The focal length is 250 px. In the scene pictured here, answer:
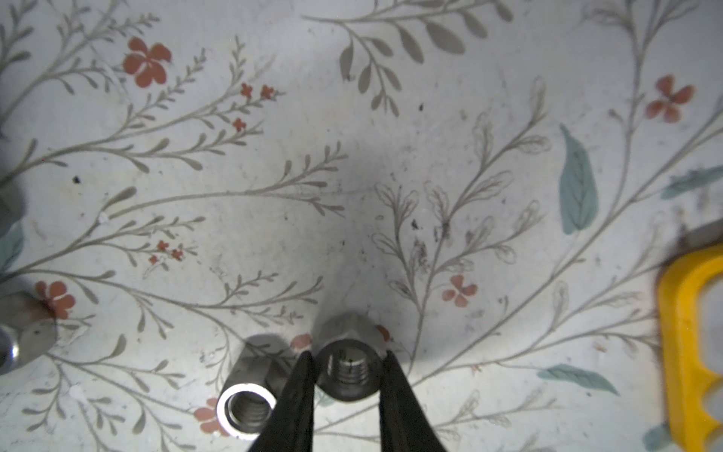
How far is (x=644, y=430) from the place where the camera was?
0.10 metres

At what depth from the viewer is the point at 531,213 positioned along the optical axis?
0.290ft

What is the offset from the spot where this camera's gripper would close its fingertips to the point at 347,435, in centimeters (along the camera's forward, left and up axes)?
(1.2, -0.1, -3.5)

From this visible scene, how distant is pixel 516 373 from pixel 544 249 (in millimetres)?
48

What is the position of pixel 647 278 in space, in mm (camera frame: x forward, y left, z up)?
(92, -109, -20)

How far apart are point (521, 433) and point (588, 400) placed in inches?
1.15

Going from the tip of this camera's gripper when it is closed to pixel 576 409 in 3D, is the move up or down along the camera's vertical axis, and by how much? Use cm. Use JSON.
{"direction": "down", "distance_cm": 2.2}

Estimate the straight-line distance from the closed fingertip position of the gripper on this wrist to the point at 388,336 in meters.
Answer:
0.02

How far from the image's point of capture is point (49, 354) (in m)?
0.10

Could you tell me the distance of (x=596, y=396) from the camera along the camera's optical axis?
4.01 inches

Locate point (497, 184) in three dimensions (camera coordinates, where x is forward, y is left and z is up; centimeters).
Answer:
(8.7, -5.1, 1.2)

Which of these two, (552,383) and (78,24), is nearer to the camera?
(78,24)

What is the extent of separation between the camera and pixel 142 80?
81 mm

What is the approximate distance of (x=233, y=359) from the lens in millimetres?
101

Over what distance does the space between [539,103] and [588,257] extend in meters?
0.06

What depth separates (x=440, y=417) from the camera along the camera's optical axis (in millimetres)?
105

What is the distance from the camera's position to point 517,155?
0.09 meters

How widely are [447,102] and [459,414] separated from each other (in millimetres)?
114

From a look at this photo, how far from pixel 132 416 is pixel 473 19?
188mm

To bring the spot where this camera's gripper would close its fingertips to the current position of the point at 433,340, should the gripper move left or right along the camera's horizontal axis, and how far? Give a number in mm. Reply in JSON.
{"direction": "right", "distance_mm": 34}

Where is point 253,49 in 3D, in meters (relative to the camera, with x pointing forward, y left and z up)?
(0.079, 0.030, 0.050)

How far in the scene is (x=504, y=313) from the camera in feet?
0.31
